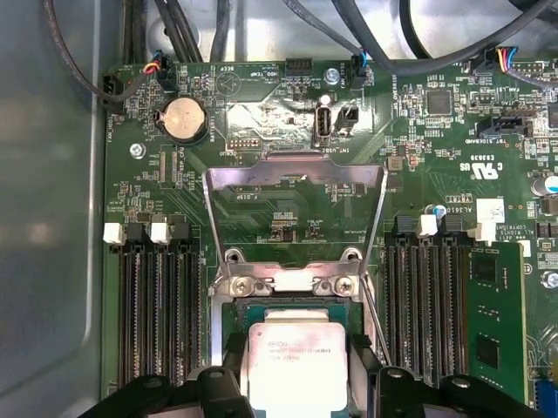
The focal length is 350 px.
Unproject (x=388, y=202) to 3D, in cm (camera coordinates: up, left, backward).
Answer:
(0.5, -5.3, -16.4)

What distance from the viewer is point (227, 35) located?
18.6 centimetres

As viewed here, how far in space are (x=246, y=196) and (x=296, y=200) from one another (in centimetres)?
2.4

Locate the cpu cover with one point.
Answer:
(292, 174)

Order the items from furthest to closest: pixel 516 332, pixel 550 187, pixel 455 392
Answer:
pixel 550 187, pixel 516 332, pixel 455 392

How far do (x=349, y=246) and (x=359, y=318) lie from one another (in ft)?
0.110

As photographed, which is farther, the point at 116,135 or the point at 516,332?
the point at 116,135

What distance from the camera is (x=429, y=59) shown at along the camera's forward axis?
0.161 meters

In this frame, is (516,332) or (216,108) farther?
(216,108)

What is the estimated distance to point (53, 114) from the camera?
135 millimetres

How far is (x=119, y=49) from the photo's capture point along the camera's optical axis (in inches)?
7.08

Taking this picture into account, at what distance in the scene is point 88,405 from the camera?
15.4cm

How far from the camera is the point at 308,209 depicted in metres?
0.164

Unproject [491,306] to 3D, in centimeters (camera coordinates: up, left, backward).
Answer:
(-3.8, -8.7, -13.9)

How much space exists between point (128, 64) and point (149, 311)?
0.418 ft

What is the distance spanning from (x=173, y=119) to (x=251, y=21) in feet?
0.241

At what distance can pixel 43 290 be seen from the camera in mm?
127

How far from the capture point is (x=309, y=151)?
0.520ft
